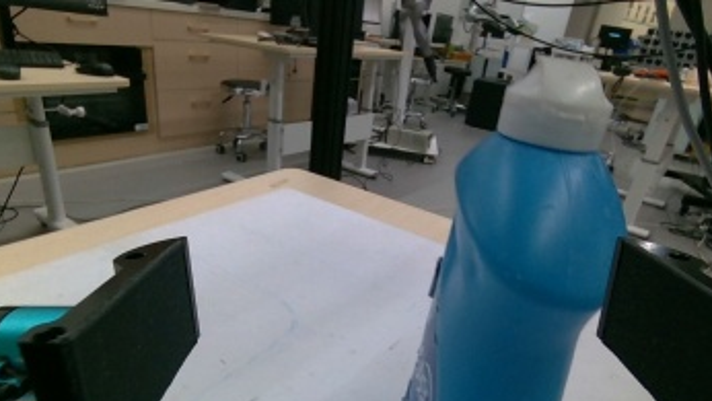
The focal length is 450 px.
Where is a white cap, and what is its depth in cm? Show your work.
Pixel: (556, 110)
Endpoints: (546, 147), (568, 59)
Size in pixels = sqrt((568 - 546)**2 + (147 - 59)**2) = 91 px
Real size ~ 2.8 cm
Depth = focal length * real size / size in pixels = 450 * 2.8 / 91 = 13.8 cm
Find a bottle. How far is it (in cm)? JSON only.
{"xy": [538, 225], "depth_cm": 12.5}
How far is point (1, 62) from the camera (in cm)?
119.7
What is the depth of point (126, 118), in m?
2.476
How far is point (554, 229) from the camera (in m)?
0.124
